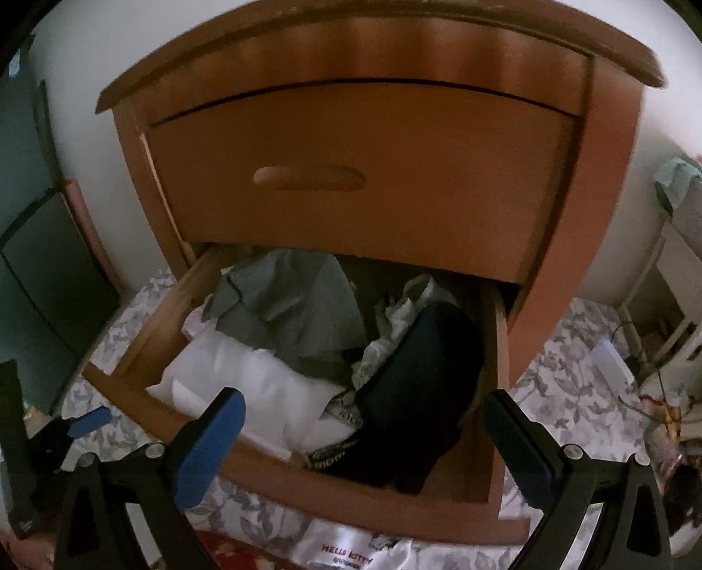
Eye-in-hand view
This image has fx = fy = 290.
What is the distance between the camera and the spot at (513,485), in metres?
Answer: I'd say 0.291 m.
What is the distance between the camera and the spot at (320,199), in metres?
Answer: I'd say 0.224 m.
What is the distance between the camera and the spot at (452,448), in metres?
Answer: I'd say 0.210 m.
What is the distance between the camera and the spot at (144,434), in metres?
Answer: I'd say 0.375 m.
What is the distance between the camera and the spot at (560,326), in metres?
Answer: I'd say 0.489 m.
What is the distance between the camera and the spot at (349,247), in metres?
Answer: I'd say 0.249 m.
